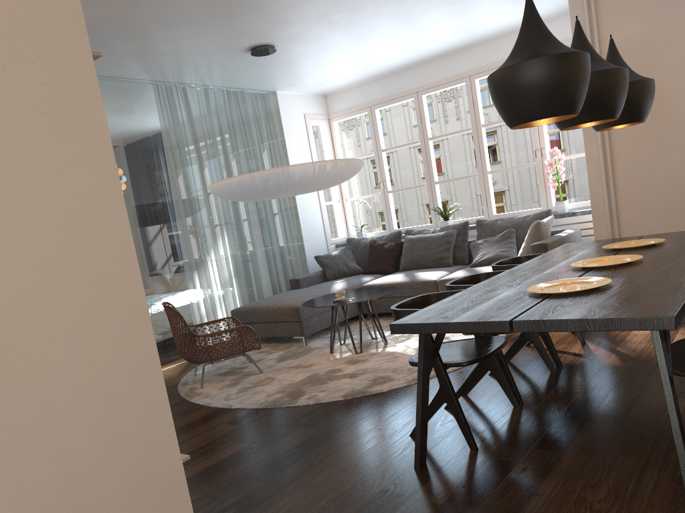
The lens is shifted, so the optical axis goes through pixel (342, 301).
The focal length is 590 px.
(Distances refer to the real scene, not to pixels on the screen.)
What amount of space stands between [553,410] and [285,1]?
3431 mm

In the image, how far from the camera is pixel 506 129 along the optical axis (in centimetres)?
5992

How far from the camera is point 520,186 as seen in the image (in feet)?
197

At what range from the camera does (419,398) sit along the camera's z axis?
2.62 metres

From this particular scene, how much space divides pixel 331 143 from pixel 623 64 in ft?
16.1

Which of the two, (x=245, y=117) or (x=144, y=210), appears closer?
(x=144, y=210)

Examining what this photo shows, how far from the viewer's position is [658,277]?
2541 millimetres

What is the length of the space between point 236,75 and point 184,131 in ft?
2.62

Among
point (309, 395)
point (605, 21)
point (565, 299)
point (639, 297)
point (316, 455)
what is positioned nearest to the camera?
point (639, 297)

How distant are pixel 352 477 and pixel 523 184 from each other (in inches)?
2409

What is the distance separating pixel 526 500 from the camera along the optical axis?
223 centimetres

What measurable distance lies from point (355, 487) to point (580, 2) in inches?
181

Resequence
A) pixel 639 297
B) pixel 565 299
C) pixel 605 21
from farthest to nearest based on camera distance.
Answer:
pixel 605 21 > pixel 565 299 > pixel 639 297

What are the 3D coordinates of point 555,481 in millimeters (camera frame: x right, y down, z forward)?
(839, 714, 2331)

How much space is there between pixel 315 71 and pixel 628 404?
5.05m

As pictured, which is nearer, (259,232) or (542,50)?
(542,50)

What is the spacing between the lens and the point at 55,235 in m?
0.85

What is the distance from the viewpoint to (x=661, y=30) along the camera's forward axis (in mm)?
4723

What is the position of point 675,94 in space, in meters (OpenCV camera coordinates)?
(2.68, -1.66, 4.76)

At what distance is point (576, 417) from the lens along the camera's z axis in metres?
2.92

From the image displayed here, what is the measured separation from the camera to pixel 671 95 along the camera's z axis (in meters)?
4.77

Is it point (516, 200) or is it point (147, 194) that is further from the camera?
point (516, 200)

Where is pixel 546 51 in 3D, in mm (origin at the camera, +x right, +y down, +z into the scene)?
(797, -977, 2316)
